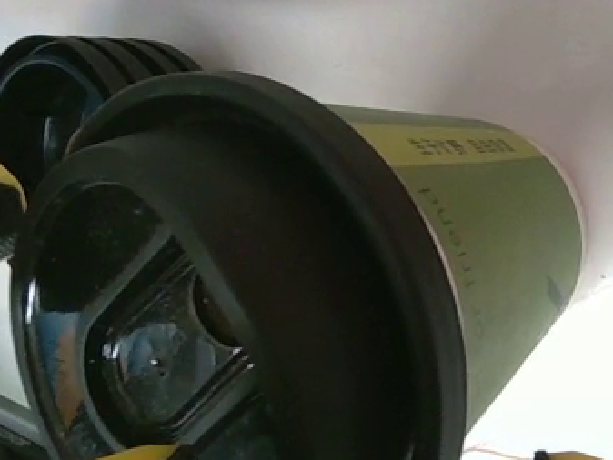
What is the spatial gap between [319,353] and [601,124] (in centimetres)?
12.2

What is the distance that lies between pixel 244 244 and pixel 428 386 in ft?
0.10

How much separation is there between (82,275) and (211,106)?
0.04 metres

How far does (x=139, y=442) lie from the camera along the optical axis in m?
0.12

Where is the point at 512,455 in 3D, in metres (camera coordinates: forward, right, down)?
(0.210, 0.062, 0.068)

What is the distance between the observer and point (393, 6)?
21.0 cm

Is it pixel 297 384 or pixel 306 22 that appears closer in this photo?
pixel 297 384

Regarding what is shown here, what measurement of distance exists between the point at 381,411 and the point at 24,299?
7.0cm

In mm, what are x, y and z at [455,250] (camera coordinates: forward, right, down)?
(106, 23, 3)

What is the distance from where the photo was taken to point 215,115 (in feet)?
0.35

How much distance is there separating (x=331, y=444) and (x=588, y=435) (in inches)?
5.14

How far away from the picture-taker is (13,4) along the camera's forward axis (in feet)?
1.09

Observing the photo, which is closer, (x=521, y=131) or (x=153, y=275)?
(x=153, y=275)

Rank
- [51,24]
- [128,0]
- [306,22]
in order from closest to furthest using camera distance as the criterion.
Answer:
[306,22] < [128,0] < [51,24]

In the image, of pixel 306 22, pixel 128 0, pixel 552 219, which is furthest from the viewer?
pixel 128 0

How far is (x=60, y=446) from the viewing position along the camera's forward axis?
0.13m

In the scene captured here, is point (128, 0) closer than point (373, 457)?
No

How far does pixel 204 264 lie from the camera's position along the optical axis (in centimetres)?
9.1

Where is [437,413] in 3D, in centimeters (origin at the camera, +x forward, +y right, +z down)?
(9.5, 1.8, 2.5)

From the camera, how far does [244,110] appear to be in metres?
0.10

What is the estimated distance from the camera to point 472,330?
10.5 centimetres

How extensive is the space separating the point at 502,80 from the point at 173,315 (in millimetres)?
123

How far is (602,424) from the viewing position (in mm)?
191
